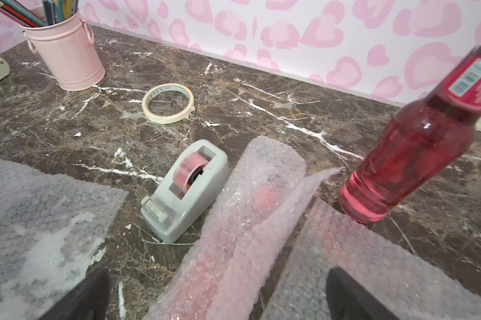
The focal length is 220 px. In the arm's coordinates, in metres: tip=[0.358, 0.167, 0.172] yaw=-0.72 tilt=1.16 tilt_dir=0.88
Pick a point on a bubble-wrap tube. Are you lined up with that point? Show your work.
Bubble-wrap tube: pixel (196, 317)
Going straight down, the gripper lands at: (223, 311)
Offset right in the image ≈ -0.020 m
Offset up in the image ≈ -0.003 m
Image right, in the arm's axes = (cos(yaw), sin(yaw)) = (cos(-0.72), sin(-0.72)) = (0.752, -0.659)
Image up, in the arm's axes = (-sin(yaw), cos(yaw)) = (0.659, 0.752)
Move = offset right · image right + offset up · image up = -0.020 · (0.752, -0.659) + (-0.003) · (0.659, 0.752) = (-0.017, 0.011) m
New position = tip + move = (0.358, 0.167) + (-0.017, 0.011) = (0.341, 0.178) m
Distance to move = √((-0.017)² + 0.011²) = 0.02025 m
Lined up (within 0.02 m)? 0.02025 ≥ 0.02, so no
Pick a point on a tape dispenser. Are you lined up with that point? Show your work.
Tape dispenser: pixel (192, 185)
Going straight down, the gripper lands at: (223, 311)
Offset right in the image ≈ -0.035 m
Offset up in the image ≈ 0.117 m
Image right, in the arm's axes = (cos(yaw), sin(yaw)) = (cos(-0.72), sin(-0.72)) = (0.752, -0.659)
Image up, in the arm's axes = (-sin(yaw), cos(yaw)) = (0.659, 0.752)
Move = offset right · image right + offset up · image up = -0.035 · (0.752, -0.659) + 0.117 · (0.659, 0.752) = (0.051, 0.111) m
New position = tip + move = (0.358, 0.167) + (0.051, 0.111) = (0.409, 0.278) m
Distance to move = √(0.051² + 0.111²) = 0.122 m
Lined up (within 0.02 m)? 0.122 ≥ 0.02, so no
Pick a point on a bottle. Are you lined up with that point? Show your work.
Bottle: pixel (428, 133)
Going straight down, the gripper lands at: (223, 311)
Offset right in the image ≈ 0.160 m
Offset up in the image ≈ 0.101 m
Image right, in the arm's axes = (cos(yaw), sin(yaw)) = (cos(-0.72), sin(-0.72)) = (0.752, -0.659)
Image up, in the arm's axes = (-sin(yaw), cos(yaw)) = (0.659, 0.752)
Move = offset right · image right + offset up · image up = 0.160 · (0.752, -0.659) + 0.101 · (0.659, 0.752) = (0.187, -0.029) m
New position = tip + move = (0.358, 0.167) + (0.187, -0.029) = (0.545, 0.138) m
Distance to move = √(0.187² + (-0.029)²) = 0.189 m
Lined up (within 0.02 m)? 0.189 ≥ 0.02, so no
